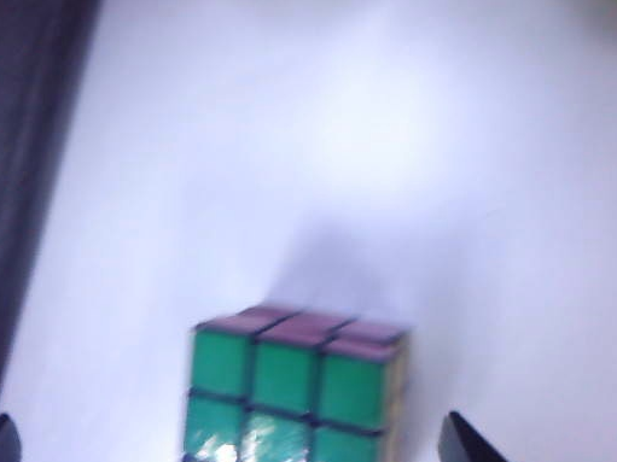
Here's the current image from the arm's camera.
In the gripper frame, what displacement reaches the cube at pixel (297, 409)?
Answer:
right 13 mm, down 46 mm and forward 39 mm
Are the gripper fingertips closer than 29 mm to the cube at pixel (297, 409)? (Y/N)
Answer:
N
